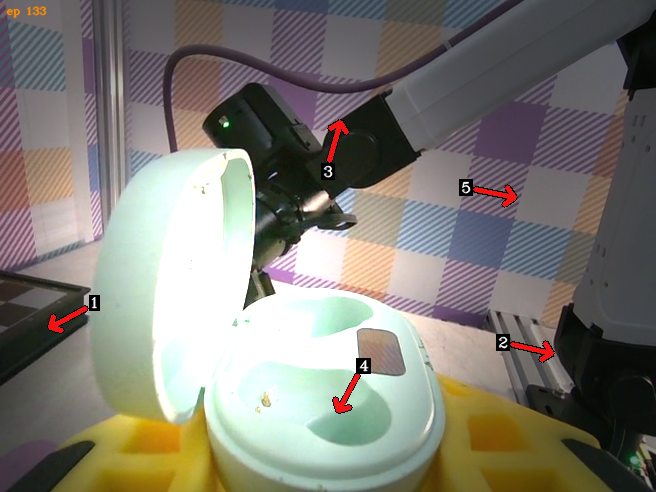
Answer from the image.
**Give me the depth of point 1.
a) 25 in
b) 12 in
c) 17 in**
c

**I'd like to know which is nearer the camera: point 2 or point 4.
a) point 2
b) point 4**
b

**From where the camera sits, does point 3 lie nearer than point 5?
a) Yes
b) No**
a

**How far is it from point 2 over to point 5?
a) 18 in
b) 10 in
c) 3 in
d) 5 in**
b

